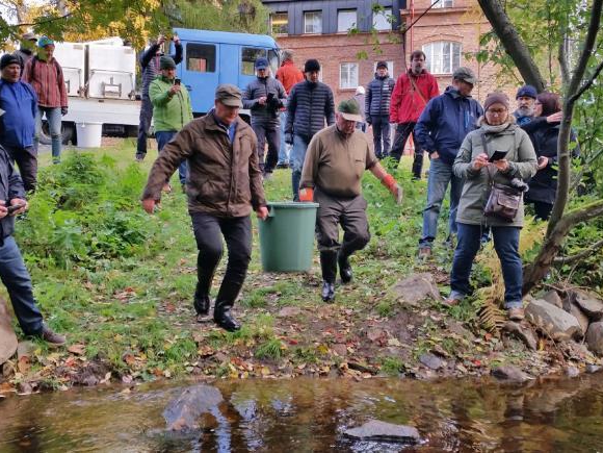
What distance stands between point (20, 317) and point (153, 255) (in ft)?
10.5

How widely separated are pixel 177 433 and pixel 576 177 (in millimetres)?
4753

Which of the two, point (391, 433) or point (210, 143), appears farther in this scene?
point (210, 143)

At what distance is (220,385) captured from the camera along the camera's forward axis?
19.4ft

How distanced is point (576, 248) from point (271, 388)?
14.0 ft

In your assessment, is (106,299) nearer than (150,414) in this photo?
No

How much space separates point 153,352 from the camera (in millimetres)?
6392

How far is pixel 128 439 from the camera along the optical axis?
4679 millimetres

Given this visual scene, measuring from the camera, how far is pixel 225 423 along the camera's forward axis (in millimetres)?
5013

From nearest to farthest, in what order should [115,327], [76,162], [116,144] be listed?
1. [115,327]
2. [76,162]
3. [116,144]

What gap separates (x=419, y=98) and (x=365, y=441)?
27.0 feet

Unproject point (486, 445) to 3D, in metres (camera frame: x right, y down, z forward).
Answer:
(1.21, 1.44, 4.66)

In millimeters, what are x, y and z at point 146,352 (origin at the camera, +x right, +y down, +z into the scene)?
(-1378, 1117, 6427)

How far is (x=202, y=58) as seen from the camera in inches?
849

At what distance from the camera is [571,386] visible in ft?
20.2

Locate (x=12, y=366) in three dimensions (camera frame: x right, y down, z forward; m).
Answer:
(-2.40, 1.16, 6.07)

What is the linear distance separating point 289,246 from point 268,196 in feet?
12.8

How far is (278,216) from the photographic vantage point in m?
7.99

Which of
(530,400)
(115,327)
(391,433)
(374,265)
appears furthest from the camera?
(374,265)

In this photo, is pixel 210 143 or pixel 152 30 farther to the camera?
pixel 210 143

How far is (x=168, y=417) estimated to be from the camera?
4.98 meters

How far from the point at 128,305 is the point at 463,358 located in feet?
11.2

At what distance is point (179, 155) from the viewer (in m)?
6.31
